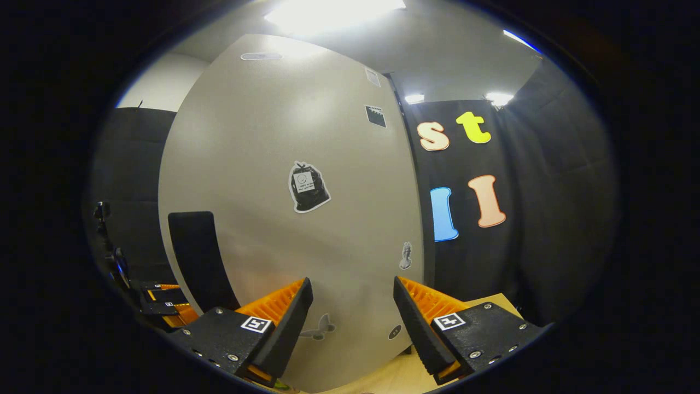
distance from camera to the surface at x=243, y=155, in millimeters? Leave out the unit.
122

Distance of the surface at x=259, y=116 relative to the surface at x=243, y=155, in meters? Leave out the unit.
0.049

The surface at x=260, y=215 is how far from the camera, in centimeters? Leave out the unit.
12.8

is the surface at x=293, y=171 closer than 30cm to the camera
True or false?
True.

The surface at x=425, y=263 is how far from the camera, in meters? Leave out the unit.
0.291

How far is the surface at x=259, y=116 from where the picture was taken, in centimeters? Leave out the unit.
13.1

